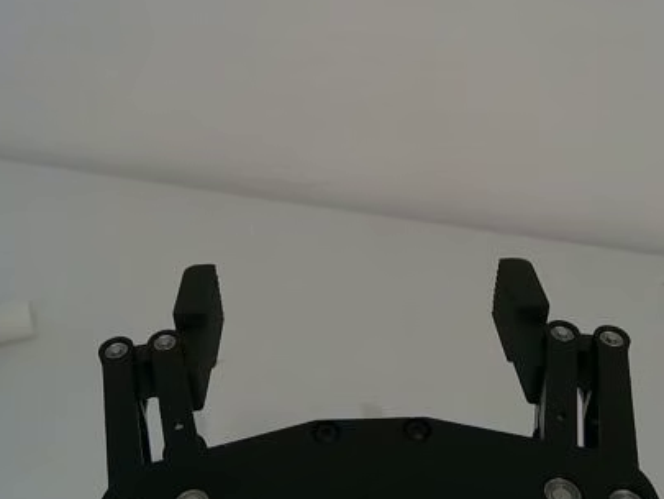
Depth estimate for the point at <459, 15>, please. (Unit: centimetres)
35.9 cm
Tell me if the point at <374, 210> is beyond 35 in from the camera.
No
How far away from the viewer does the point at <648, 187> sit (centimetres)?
39.8 cm
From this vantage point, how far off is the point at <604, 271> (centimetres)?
38.8 cm
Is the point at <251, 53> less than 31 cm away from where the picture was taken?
No
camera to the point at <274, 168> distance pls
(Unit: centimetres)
45.0 cm
